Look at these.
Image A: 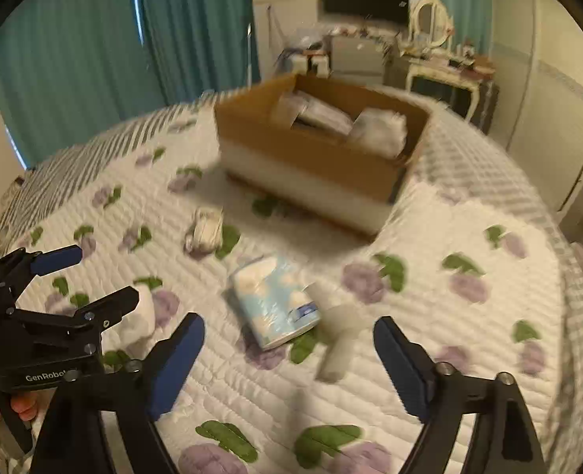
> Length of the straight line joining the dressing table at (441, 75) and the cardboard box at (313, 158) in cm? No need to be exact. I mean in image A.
Roughly 202cm.
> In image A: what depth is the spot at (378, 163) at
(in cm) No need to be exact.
Roughly 18cm.
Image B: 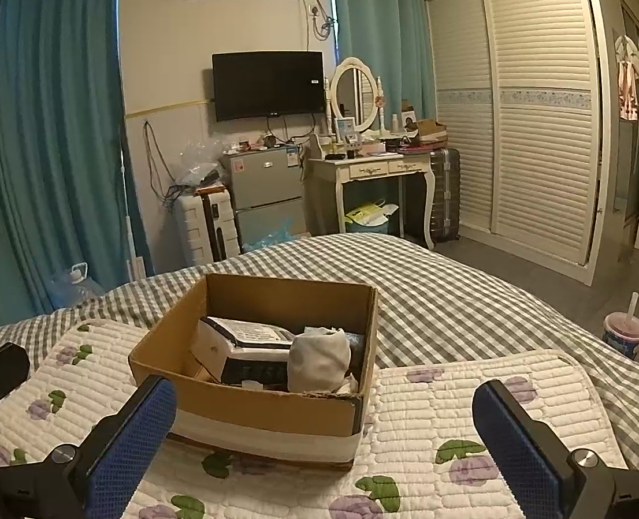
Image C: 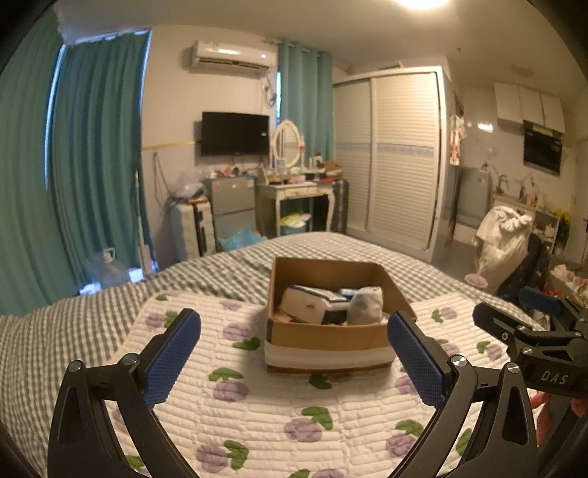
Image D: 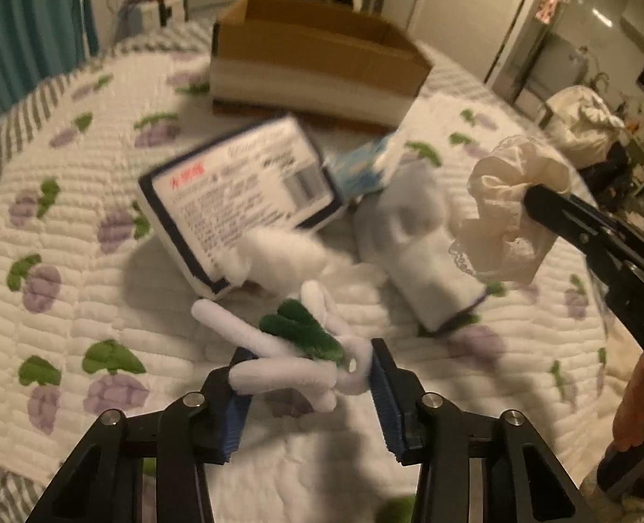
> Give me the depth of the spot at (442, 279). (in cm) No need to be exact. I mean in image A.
Roughly 21cm.
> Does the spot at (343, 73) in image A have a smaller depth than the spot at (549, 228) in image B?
Yes.
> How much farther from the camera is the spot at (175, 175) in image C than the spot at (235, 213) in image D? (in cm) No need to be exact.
163cm.
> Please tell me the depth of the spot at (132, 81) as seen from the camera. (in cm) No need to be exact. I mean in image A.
Roughly 125cm.
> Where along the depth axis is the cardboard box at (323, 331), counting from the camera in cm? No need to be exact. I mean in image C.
Roughly 27cm.
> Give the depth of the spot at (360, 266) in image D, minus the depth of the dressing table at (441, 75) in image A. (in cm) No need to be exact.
-112cm.
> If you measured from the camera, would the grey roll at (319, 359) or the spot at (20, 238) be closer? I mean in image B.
The grey roll at (319, 359).
